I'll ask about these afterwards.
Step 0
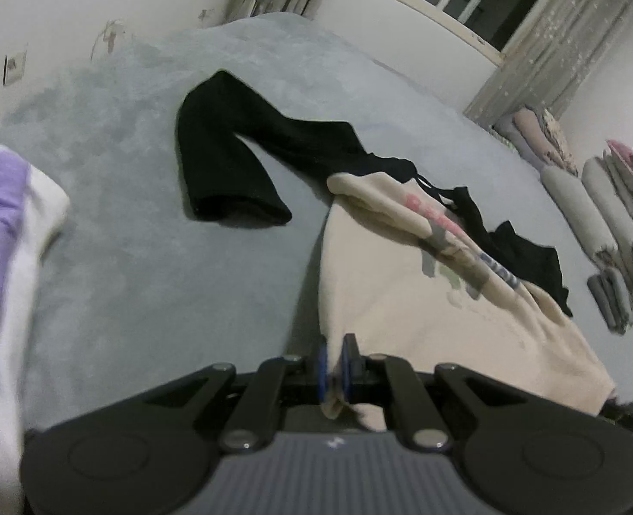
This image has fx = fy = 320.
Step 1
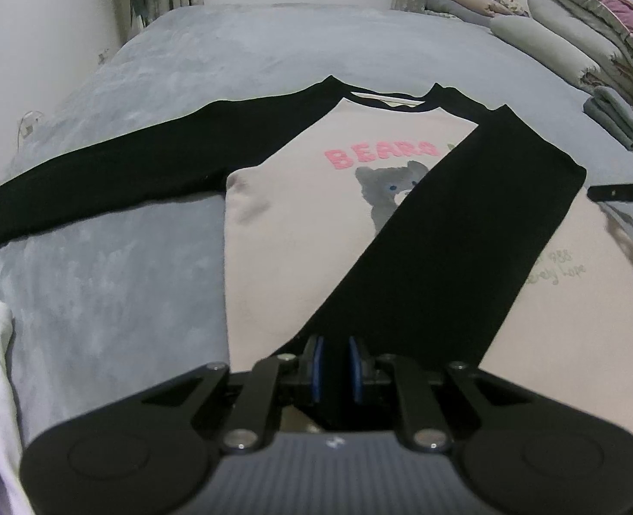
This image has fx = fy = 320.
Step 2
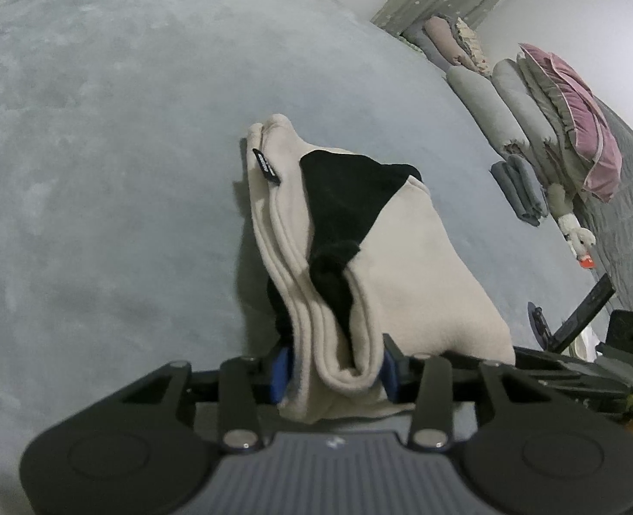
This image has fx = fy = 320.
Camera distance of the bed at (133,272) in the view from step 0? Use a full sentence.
The distance from the camera to the bed at (133,272) in the view from step 0 is 171 millimeters.
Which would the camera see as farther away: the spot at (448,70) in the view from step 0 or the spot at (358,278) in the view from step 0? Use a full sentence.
For the spot at (448,70) in the view from step 0 versus the spot at (358,278) in the view from step 0, the deeper object is the spot at (448,70) in the view from step 0.
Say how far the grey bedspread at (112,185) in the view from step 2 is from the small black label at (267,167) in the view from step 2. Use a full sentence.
From the grey bedspread at (112,185) in the view from step 2 to the small black label at (267,167) in the view from step 2 it is 102 millimeters.
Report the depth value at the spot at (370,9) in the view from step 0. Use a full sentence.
Relative to the camera, the spot at (370,9) in the view from step 0 sits at a depth of 1863 millimeters.
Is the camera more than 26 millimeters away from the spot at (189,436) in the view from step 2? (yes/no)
yes
